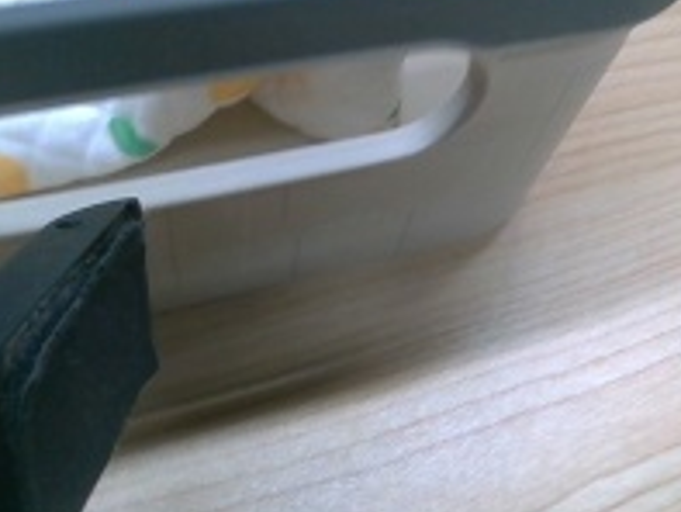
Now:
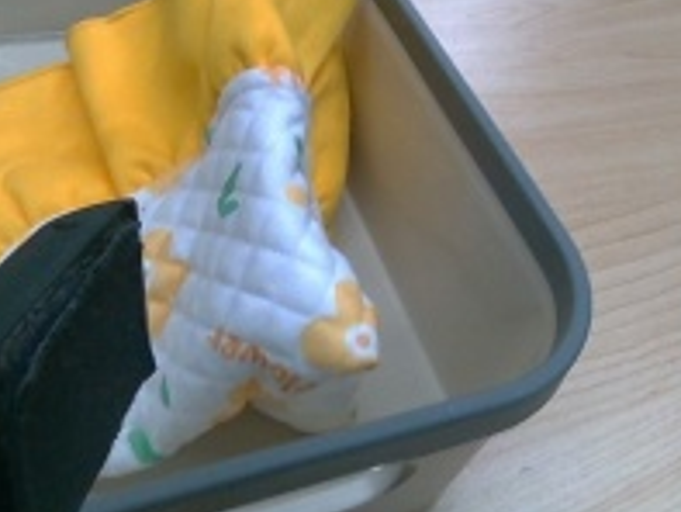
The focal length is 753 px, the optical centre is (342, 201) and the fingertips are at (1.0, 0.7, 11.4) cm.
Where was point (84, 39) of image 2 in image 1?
out of view
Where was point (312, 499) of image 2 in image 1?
[340, 147]
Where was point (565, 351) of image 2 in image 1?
out of view
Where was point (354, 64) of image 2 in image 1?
out of view
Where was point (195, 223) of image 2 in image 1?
out of view
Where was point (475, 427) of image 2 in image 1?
[583, 5]
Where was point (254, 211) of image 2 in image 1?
out of view
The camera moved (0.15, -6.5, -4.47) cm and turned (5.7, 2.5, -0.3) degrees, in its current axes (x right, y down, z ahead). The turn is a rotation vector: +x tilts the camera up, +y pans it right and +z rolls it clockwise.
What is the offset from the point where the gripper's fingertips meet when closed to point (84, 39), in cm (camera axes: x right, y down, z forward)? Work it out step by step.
Same point in image 1: out of view, so can't triangulate
Estimated depth ≈ 26.2 cm
Right of the camera = (x − centre x) × depth ÷ focal length = (84 − 342) × 26.2 ÷ 753 = -9.0 cm
Down from the camera = (y − centre y) × depth ÷ focal length = (39 − 201) × 26.2 ÷ 753 = -5.6 cm
Offset = (right, down, depth) − fingertips = (-9.0, -5.6, 26.2) − (1.0, 0.7, 11.4) = (-10.0, -6.3, 14.8) cm
Would closing now pinch that exact spot? no
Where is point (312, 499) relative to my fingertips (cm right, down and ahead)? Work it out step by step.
Same point in image 1: (340, 147)
Lens distortion: small
Without the rotation = (340, 147) rotated by (-5.7, -2.5, 0.3) degrees = (307, 222)
Parallax in y = 222 − 499 = -277 px
Pixels from centre = 222 − 201 = 21 px
Depth = (focal length × move down − pixels from centre × move ahead) ÷ parallax = (753 × (-6.5) − 21 × (-4.47)) ÷ (-277) = (-4894.5 − (-93.87)) ÷ (-277) = -4800.63 ÷ (-277) = 17.3 cm
Right of the camera = (x − centre x) × depth ÷ focal length = (312 − 342) × 17.3 ÷ 753 = -0.7 cm
Down from the camera = (y − centre y) × depth ÷ focal length = (499 − 201) × 17.3 ÷ 753 = 6.8 cm
Offset = (right, down, depth) − fingertips = (-0.7, 6.8, 17.3) − (1.0, 0.7, 11.4) = (-1.7, 6.1, 5.9) cm
Would closing now pinch that exact spot? no
